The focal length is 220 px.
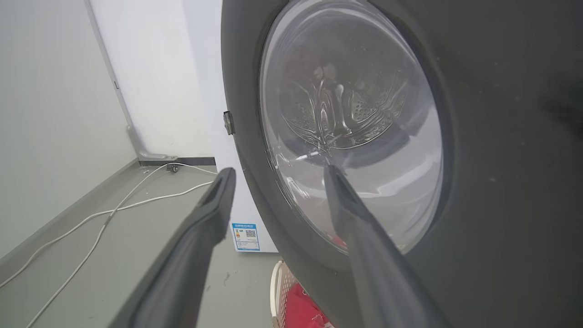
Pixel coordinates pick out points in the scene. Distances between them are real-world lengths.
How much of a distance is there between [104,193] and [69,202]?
0.162 meters

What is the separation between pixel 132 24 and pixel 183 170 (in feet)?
2.333

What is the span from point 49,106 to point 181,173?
0.579 meters

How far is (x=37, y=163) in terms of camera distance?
744 millimetres

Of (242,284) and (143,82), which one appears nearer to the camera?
(242,284)

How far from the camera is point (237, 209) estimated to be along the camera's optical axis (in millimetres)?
595

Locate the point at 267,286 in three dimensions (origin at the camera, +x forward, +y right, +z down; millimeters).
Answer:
(608, -58, 352)

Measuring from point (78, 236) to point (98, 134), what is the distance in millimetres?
443

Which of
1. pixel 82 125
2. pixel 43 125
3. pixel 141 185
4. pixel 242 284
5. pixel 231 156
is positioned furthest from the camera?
pixel 141 185

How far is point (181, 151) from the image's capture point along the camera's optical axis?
122.2 cm

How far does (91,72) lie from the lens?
940mm

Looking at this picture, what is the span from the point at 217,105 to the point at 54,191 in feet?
2.751

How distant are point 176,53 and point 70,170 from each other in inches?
25.55

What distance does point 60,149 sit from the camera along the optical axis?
82.3 centimetres

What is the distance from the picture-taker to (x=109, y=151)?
41.27 inches

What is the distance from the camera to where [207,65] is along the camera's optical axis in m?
0.427

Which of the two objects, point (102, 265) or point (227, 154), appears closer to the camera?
point (227, 154)

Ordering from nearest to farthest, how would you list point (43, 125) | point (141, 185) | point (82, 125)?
point (43, 125) < point (82, 125) < point (141, 185)

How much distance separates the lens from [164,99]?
1.089 metres

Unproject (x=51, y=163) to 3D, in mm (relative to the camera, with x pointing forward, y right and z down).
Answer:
(791, -874, 18)

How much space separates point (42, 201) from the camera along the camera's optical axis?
761mm

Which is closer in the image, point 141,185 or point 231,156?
point 231,156

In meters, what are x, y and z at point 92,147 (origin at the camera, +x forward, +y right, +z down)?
(0.958, -0.858, -0.046)
